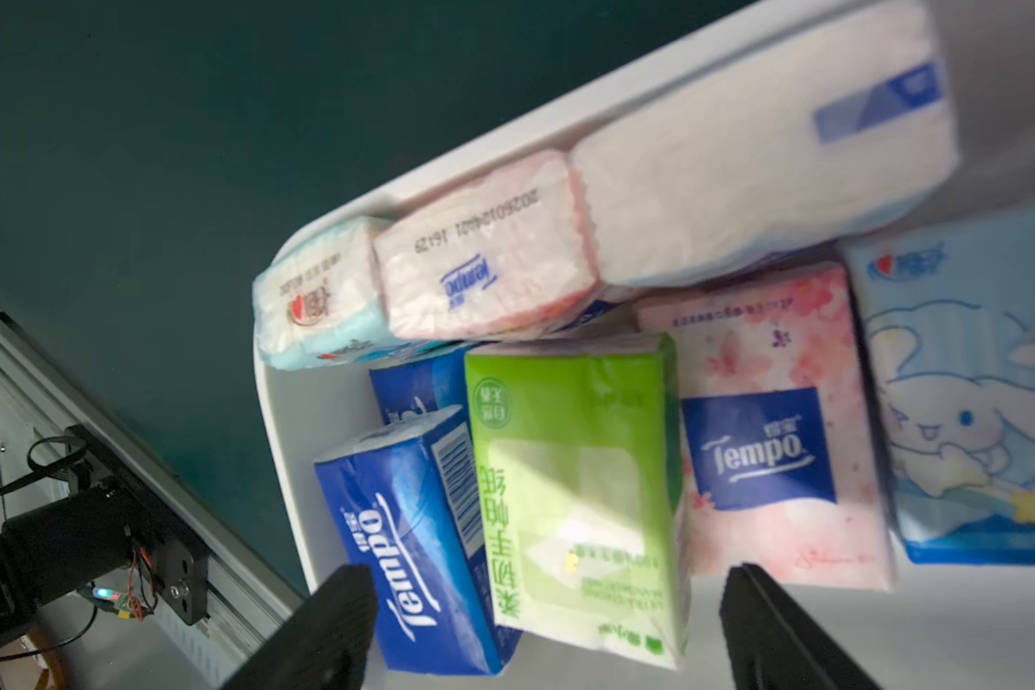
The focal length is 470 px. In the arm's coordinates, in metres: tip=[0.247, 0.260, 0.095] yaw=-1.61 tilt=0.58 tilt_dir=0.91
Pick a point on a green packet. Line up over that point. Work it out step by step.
Green packet: pixel (571, 494)
Where the gripper would land: (596, 543)
Gap right in the image ≈ -0.006 m
Gap up in the image ≈ 0.011 m
Image right, in the arm's axes = (cos(yaw), sin(yaw)) = (cos(-1.61), sin(-1.61)) = (-0.039, -0.999)
Image up, in the arm's axes = (-sin(yaw), cos(yaw)) = (0.999, -0.039)
Move = gap right × image right + gap up × image up = -0.006 × (-0.039, -0.999) + 0.011 × (0.999, -0.039) = (0.011, 0.006) m
New position = tip + move = (0.247, 0.260) + (0.011, 0.006) = (0.258, 0.266) m
Distance to move = √(0.011² + 0.006²) = 0.013 m
Lined up already (within 0.02 m)? 0.013 < 0.02, so yes
